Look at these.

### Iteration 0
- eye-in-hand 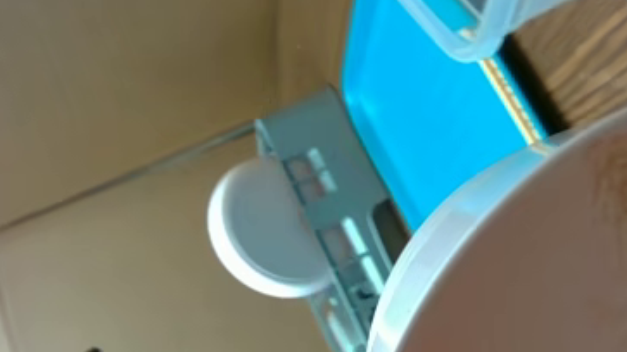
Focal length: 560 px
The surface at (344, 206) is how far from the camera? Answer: Approx. 669 mm

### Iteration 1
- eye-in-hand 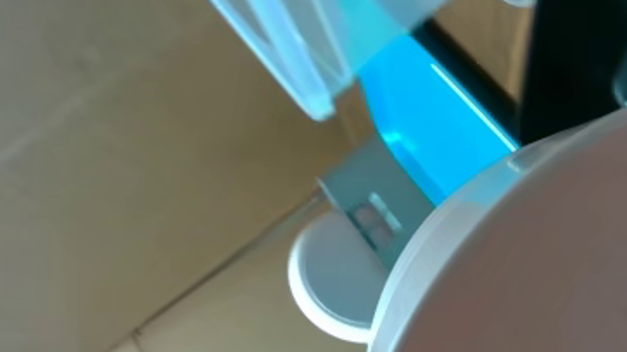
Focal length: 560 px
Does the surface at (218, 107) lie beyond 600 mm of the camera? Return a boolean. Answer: True
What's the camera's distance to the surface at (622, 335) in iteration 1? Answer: Approx. 114 mm

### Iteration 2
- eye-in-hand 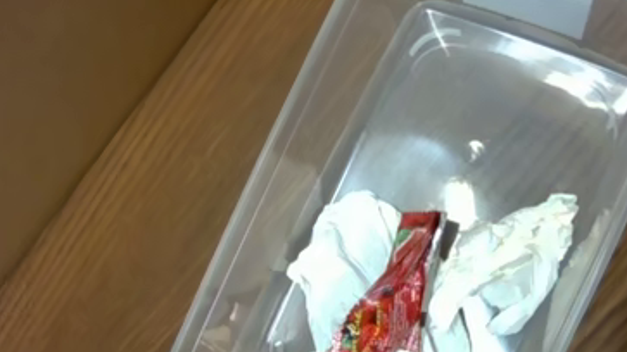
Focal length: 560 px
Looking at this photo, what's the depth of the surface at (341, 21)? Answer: Approx. 322 mm
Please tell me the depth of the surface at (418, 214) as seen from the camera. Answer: Approx. 355 mm
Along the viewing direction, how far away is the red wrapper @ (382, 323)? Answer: Approx. 338 mm
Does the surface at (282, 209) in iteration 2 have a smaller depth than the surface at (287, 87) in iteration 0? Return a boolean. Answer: True
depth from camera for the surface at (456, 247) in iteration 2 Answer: Approx. 344 mm

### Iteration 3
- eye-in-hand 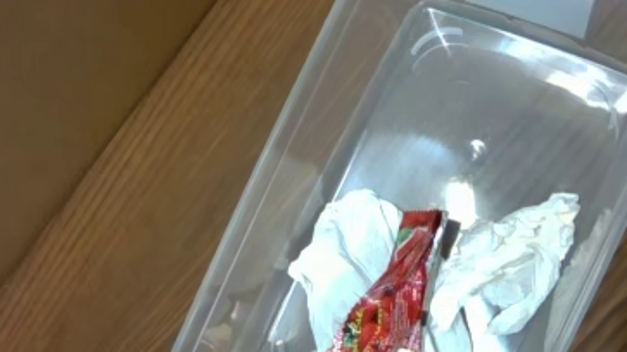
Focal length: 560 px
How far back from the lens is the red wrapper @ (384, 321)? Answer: Approx. 338 mm
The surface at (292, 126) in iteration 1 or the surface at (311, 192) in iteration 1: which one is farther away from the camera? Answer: The surface at (311, 192) in iteration 1
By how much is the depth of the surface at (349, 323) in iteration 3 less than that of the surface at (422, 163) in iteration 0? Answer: 205 mm
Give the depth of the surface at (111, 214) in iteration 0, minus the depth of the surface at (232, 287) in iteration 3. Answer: 831 mm
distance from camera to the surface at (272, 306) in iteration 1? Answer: Approx. 1194 mm
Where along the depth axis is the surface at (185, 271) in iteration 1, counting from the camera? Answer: Approx. 1156 mm
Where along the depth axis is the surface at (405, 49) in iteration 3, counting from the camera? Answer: Approx. 404 mm
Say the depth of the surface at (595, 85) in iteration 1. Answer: Approx. 198 mm
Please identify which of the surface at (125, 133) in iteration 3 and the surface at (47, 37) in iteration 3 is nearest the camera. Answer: The surface at (47, 37) in iteration 3
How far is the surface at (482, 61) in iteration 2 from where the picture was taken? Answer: Approx. 388 mm
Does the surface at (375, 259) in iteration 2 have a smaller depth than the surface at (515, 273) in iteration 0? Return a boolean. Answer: False
